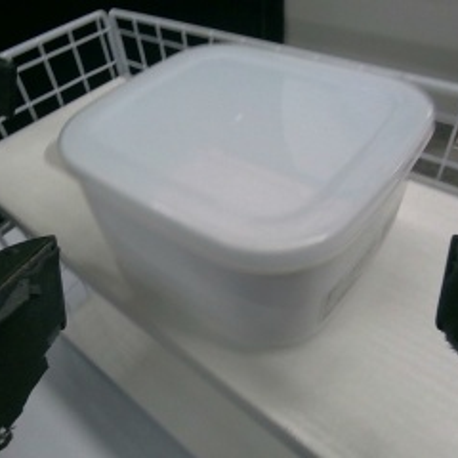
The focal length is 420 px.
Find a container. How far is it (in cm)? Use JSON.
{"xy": [241, 157], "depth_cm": 14.7}
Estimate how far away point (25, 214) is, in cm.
23.6
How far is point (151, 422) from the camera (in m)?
0.344
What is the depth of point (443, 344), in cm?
15.5
